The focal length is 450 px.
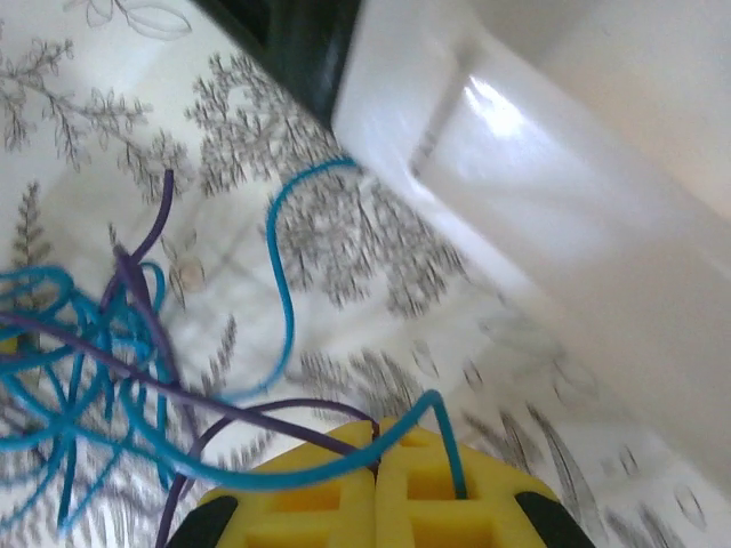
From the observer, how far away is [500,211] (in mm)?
60

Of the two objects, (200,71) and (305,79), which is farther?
(200,71)

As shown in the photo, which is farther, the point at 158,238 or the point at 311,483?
the point at 158,238

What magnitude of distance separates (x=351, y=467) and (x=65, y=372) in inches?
3.63

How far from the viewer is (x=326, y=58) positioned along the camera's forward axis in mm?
63

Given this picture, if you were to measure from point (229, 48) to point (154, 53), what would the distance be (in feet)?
0.071

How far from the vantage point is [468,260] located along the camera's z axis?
0.097 meters

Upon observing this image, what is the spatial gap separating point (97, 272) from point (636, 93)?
0.134 metres

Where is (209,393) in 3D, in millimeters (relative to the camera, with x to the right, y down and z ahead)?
(-39, 29, 109)

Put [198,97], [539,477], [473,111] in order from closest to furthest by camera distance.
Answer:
[473,111] → [539,477] → [198,97]

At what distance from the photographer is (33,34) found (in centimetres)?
12.5

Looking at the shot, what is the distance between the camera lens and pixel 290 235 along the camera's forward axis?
106mm

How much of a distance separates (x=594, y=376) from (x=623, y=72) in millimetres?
62

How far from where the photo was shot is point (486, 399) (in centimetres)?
9.5

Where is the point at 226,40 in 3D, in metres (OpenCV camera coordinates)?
(-0.036, -0.059, 0.111)

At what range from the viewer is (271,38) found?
0.225 ft

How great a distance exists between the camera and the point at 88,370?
117mm
